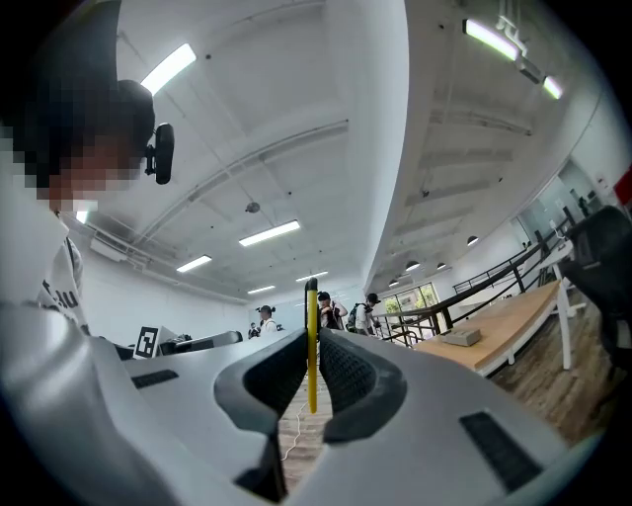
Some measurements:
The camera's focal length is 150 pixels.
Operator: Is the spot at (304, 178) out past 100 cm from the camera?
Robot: yes
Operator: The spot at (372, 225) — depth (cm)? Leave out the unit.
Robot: 250.6
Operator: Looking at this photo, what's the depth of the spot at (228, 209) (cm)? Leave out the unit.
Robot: 291.2
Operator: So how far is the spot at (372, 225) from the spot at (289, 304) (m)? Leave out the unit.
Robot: 5.198
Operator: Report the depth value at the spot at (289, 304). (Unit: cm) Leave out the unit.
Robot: 639.2
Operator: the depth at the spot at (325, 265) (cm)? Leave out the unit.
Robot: 675.8
